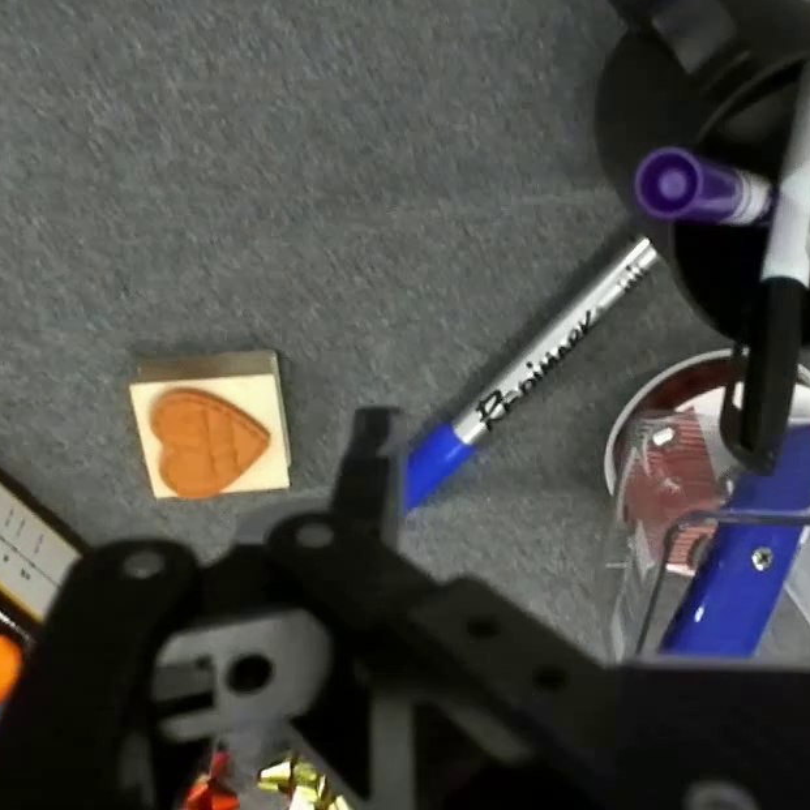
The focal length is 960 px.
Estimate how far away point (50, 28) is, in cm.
29.9
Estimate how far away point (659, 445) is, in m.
0.373
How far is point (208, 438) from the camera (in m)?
0.358
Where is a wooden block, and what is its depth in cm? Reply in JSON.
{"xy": [204, 397], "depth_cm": 34.9}
